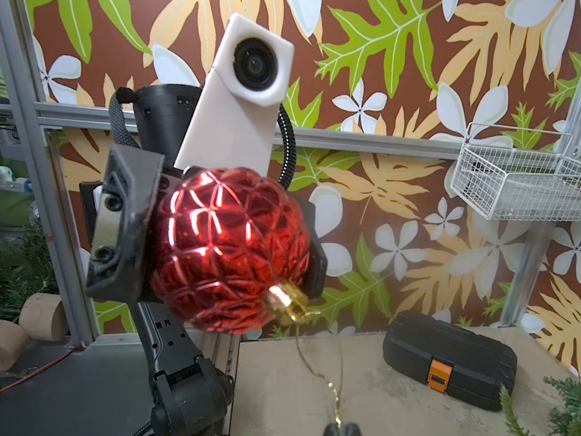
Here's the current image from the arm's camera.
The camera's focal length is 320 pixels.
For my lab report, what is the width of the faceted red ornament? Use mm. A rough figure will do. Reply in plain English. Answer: Probably around 47 mm.
